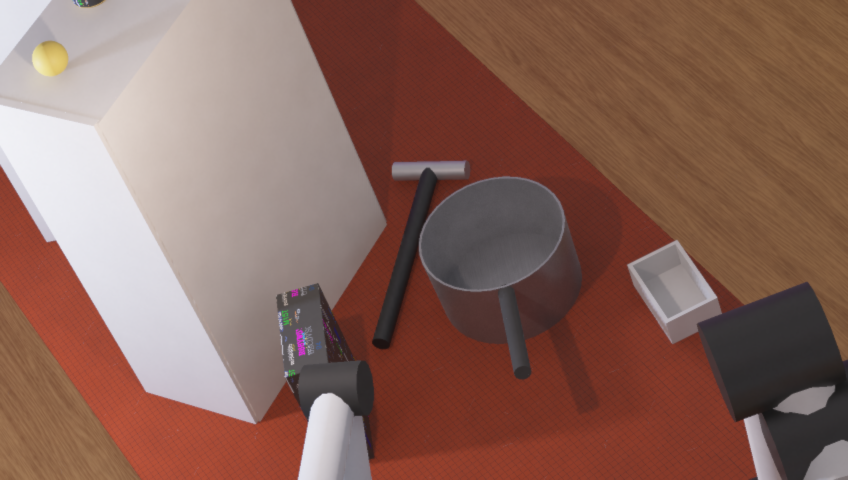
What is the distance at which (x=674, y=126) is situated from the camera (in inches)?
181.02

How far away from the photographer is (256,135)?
3035 millimetres

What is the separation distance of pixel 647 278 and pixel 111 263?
0.71m

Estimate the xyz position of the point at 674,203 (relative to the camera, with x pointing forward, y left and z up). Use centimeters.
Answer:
(446.6, -47.4, 6.9)

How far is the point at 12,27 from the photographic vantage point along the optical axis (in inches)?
125.94

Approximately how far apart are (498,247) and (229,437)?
453 mm

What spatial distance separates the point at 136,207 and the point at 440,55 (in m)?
0.82

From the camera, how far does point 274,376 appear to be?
125.41 inches

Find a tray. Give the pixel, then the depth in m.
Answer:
[674, 290], 3.125 m

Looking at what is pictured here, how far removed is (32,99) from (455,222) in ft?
2.19

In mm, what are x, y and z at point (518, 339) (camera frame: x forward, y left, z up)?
(2969, -119, -125)

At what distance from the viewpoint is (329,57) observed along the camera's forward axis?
3.62 metres

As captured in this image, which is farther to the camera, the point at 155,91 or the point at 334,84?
the point at 334,84

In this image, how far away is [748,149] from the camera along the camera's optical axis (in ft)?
14.78

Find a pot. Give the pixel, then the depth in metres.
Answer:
(499, 253), 3.253 metres

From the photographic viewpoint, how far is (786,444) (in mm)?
2315

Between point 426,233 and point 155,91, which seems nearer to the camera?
point 155,91

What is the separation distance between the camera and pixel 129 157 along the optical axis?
281.9 centimetres

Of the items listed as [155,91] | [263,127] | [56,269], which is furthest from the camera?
[56,269]
